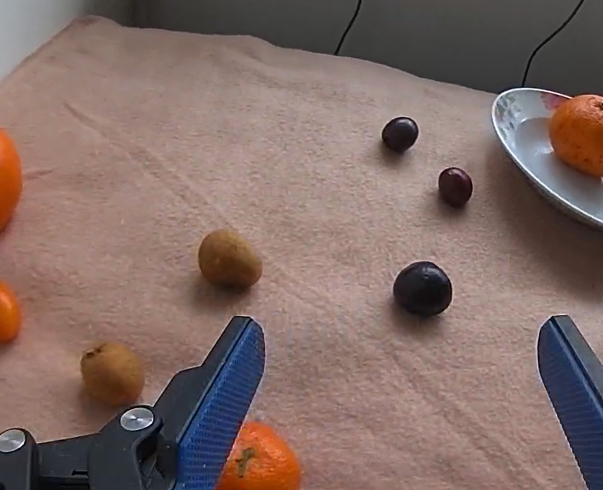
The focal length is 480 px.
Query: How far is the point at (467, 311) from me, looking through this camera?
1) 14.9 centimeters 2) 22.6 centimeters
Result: 2
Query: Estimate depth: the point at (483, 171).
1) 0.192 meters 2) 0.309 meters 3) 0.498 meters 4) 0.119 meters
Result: 2
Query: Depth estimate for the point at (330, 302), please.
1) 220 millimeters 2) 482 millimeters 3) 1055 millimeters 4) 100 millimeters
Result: 1
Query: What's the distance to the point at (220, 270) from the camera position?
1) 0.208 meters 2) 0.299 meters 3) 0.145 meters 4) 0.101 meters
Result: 1
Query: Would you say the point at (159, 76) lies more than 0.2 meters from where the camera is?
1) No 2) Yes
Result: 2
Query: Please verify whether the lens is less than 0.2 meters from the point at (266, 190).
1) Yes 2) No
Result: 2
